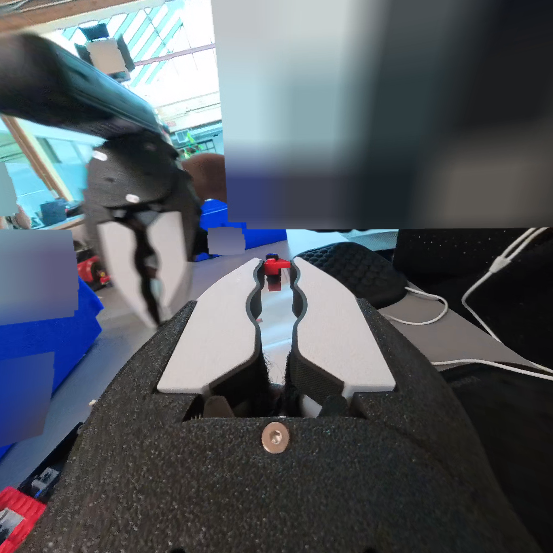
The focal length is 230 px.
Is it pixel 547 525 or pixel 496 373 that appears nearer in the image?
pixel 547 525

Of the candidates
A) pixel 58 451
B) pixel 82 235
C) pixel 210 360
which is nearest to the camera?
pixel 210 360

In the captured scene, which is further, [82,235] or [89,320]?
[82,235]

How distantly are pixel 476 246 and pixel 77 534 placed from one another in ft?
0.89

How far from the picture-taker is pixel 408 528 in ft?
0.13

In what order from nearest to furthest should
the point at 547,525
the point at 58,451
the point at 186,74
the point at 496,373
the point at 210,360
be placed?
the point at 210,360 < the point at 547,525 < the point at 496,373 < the point at 58,451 < the point at 186,74

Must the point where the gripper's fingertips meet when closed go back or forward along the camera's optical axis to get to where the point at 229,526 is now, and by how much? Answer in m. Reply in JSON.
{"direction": "back", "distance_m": 0.105}

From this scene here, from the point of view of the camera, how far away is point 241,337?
0.08 m

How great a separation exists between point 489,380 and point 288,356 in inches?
5.78

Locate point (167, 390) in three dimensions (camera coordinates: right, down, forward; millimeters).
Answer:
(-30, 31, 63)

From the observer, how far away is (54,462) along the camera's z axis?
18.7 centimetres

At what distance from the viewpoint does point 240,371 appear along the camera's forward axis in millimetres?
68

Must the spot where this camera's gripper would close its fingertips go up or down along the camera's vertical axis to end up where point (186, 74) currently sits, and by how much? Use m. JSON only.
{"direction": "up", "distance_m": 3.996}

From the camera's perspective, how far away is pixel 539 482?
0.352 feet

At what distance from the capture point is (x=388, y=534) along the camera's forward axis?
0.124 feet

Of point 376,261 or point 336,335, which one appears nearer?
point 336,335

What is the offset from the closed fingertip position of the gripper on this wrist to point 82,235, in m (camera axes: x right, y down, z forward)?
(-0.430, -0.082, 0.371)

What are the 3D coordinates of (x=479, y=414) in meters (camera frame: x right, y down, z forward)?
(0.119, 0.081, 0.136)

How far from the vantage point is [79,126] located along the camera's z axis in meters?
0.14

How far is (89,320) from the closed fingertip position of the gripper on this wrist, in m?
0.33

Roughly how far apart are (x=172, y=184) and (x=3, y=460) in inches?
11.20

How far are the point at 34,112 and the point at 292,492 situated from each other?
0.18 metres

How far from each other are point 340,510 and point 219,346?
49 millimetres

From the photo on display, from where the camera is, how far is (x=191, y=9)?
3672 millimetres

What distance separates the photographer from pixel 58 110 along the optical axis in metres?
0.12

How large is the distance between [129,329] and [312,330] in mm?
365

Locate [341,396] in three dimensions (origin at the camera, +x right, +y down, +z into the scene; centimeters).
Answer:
(1.7, 3.2, 6.2)
